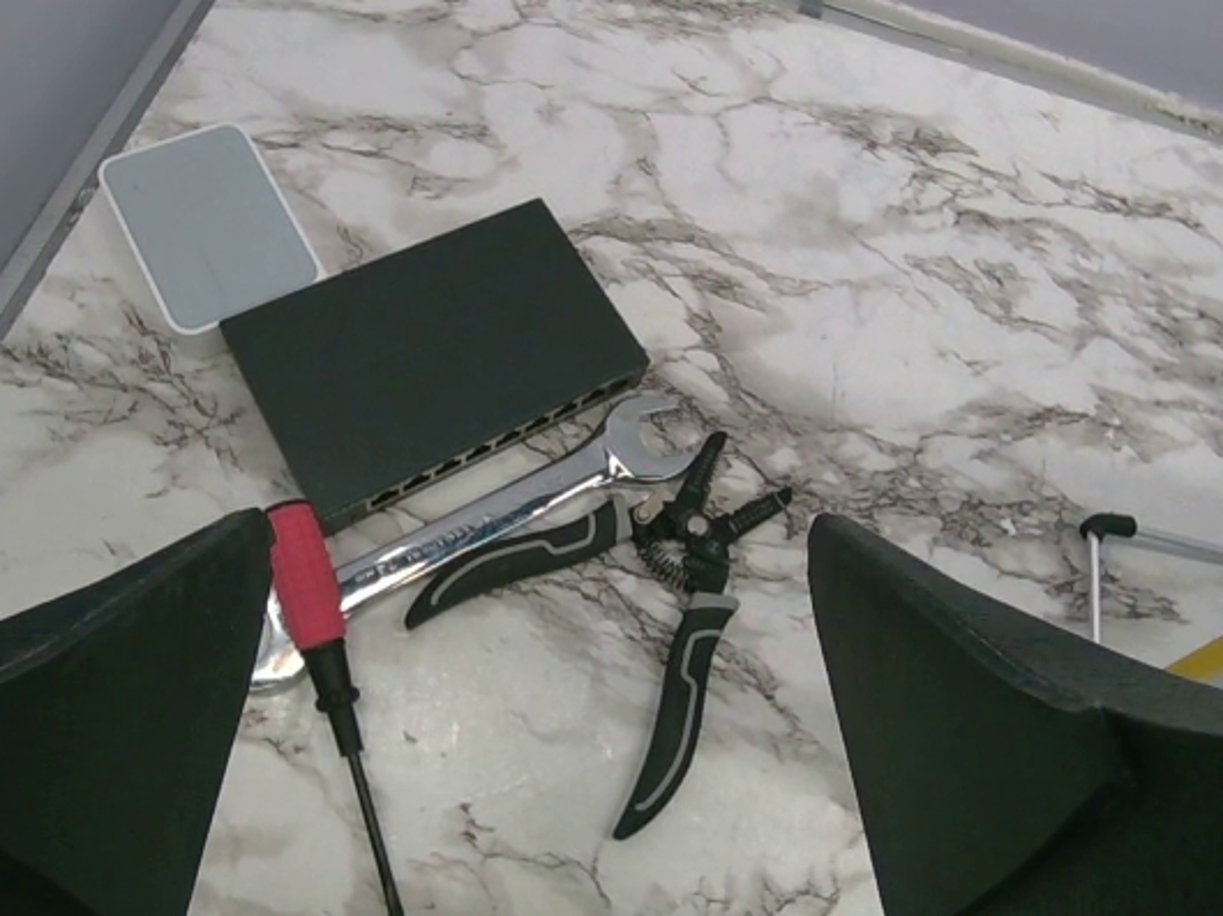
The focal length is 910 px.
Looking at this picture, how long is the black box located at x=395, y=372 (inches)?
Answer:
6.1 in.
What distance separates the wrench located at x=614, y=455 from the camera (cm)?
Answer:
40.0 cm.
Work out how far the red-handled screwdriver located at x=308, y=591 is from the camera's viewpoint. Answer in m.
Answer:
0.334 m.
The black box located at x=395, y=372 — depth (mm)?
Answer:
382 mm.
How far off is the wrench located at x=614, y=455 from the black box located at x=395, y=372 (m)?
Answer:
0.101 m.
